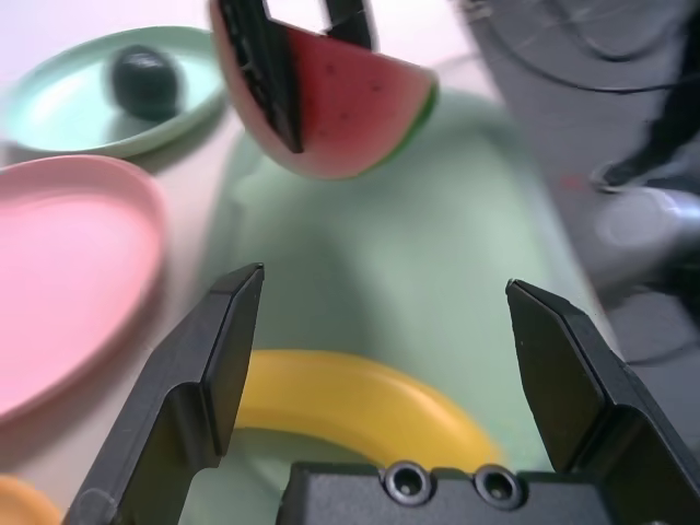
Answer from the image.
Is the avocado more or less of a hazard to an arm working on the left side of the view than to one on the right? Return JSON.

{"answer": "more"}

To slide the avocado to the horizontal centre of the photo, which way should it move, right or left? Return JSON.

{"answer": "right"}

